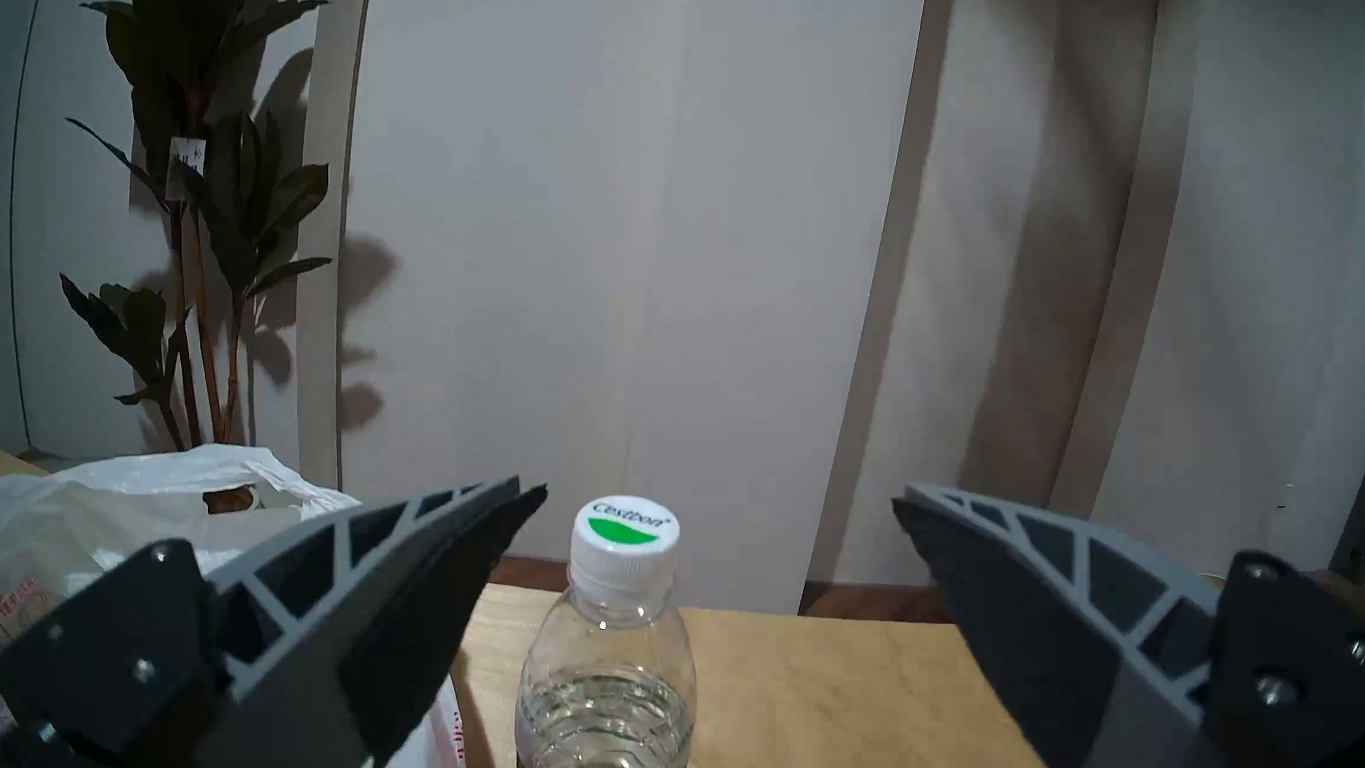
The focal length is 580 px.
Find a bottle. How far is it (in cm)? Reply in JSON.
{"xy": [605, 722], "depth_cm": 16.4}
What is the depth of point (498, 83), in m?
1.339
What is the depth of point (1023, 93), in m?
1.451
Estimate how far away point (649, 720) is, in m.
0.168
